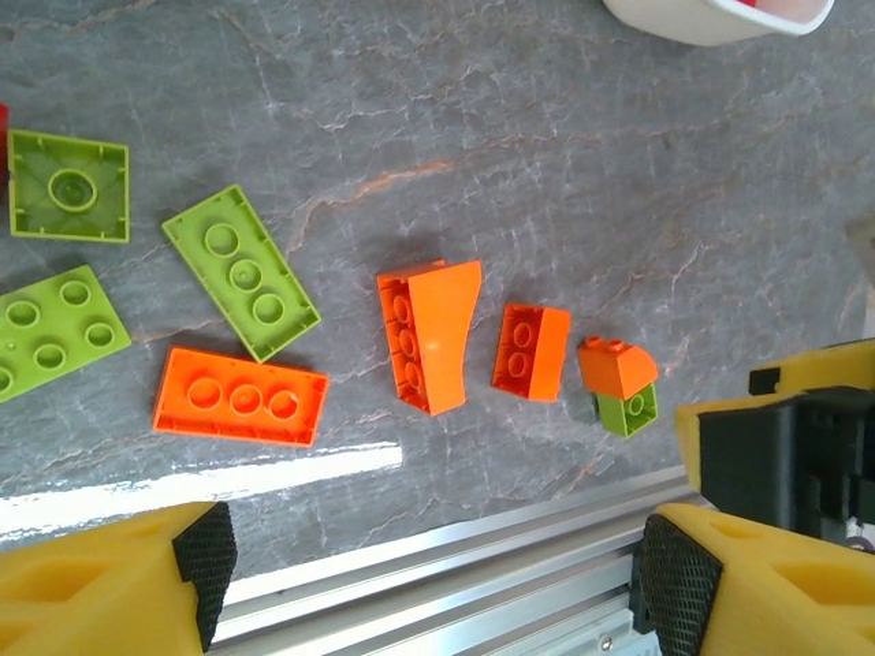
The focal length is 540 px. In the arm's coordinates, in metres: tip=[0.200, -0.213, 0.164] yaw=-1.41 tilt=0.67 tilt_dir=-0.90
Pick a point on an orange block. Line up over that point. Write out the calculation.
Orange block: at (213, 395)
Spot straight below the gripper: (233, 378)
Error right in the picture ≈ -0.008 m
Error up in the picture ≈ -0.006 m
Picture right, in the arm's axes = (cos(yaw), sin(yaw)) = (cos(-1.41), sin(-1.41)) = (0.160, -0.987)
Picture up, in the arm's axes = (-sin(yaw), cos(yaw)) = (0.987, 0.160)
Move = error right × picture right + error up × picture up = -0.008 × (0.160, -0.987) + (-0.006) × (0.987, 0.160) = (-0.007, 0.007) m
Goal = tip + move = (0.200, -0.213) + (-0.007, 0.007) = (0.193, -0.206) m
Length of the move = √((-0.007)² + 0.007²) = 0.010 m
Lined up before moving (within 0.02 m)? 0.010 < 0.02, so yes
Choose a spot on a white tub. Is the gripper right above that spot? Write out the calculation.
White tub: at (688, 21)
Spot straight below the gripper: (233, 378)
Error right in the picture ≈ 0.243 m
Error up in the picture ≈ 0.170 m
Picture right, in the arm's axes = (cos(yaw), sin(yaw)) = (cos(-1.41), sin(-1.41)) = (0.160, -0.987)
Picture up, in the arm's axes = (-sin(yaw), cos(yaw)) = (0.987, 0.160)
Move = error right × picture right + error up × picture up = 0.243 × (0.160, -0.987) + 0.170 × (0.987, 0.160) = (0.207, -0.213) m
Goal = tip + move = (0.200, -0.213) + (0.207, -0.213) = (0.407, -0.426) m
Length of the move = √(0.207² + (-0.213)²) = 0.297 m
Lined up (within 0.02 m)? 0.297 ≥ 0.02, so no
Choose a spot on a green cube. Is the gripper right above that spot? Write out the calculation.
Green cube: at (69, 183)
Spot straight below the gripper: (233, 378)
Error right in the picture ≈ -0.048 m
Error up in the picture ≈ 0.073 m
Picture right, in the arm's axes = (cos(yaw), sin(yaw)) = (cos(-1.41), sin(-1.41)) = (0.160, -0.987)
Picture up, in the arm's axes = (-sin(yaw), cos(yaw)) = (0.987, 0.160)
Move = error right × picture right + error up × picture up = -0.048 × (0.160, -0.987) + 0.073 × (0.987, 0.160) = (0.064, 0.059) m
Goal = tip + move = (0.200, -0.213) + (0.064, 0.059) = (0.264, -0.154) m
Length of the move = √(0.064² + 0.059²) = 0.087 m
Lined up (within 0.02 m)? 0.087 ≥ 0.02, so no
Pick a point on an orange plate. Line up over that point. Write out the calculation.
Orange plate: at (533, 340)
Spot straight below the gripper: (233, 378)
Error right in the picture ≈ 0.144 m
Error up in the picture ≈ 0.002 m
Picture right, in the arm's axes = (cos(yaw), sin(yaw)) = (cos(-1.41), sin(-1.41)) = (0.160, -0.987)
Picture up, in the arm's axes = (-sin(yaw), cos(yaw)) = (0.987, 0.160)
Move = error right × picture right + error up × picture up = 0.144 × (0.160, -0.987) + 0.002 × (0.987, 0.160) = (0.025, -0.142) m
Goal = tip + move = (0.200, -0.213) + (0.025, -0.142) = (0.225, -0.355) m
Length of the move = √(0.025² + (-0.142)²) = 0.144 m
Lined up before moving (within 0.02 m)? 0.144 ≥ 0.02, so no
